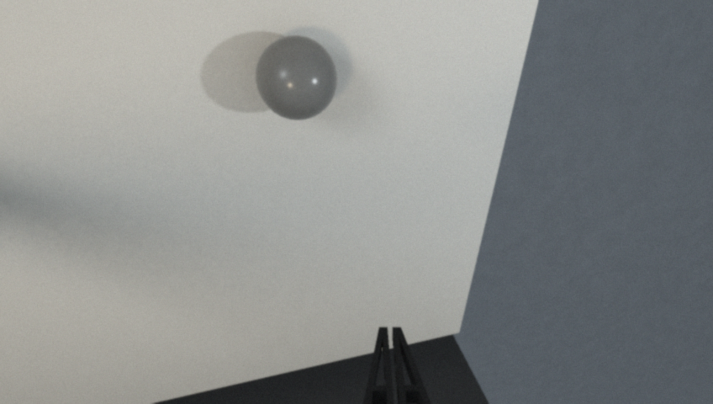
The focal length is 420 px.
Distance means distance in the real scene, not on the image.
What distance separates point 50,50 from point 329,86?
211 mm

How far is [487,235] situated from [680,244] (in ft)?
3.63

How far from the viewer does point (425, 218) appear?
518 mm

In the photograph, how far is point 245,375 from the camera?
60.9 cm

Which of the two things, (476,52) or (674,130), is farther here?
(674,130)

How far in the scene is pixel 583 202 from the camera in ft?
5.30

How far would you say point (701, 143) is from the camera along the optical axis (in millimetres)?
1591

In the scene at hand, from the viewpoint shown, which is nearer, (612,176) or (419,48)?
(419,48)

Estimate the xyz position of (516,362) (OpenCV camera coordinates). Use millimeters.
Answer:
(858, 858, 2238)

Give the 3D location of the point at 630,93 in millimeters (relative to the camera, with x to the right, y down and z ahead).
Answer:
(889, -354, 1357)

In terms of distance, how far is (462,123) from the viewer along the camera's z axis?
45.0cm

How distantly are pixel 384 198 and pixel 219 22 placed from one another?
0.815ft

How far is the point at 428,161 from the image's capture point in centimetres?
46.8

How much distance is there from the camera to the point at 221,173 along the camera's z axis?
412mm

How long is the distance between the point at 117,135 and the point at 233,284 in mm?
215

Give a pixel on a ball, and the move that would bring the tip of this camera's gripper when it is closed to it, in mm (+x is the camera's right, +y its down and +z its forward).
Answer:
(296,77), offset (-57, -140, 157)

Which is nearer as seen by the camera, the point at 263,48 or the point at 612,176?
the point at 263,48

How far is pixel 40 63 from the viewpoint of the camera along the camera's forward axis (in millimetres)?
319
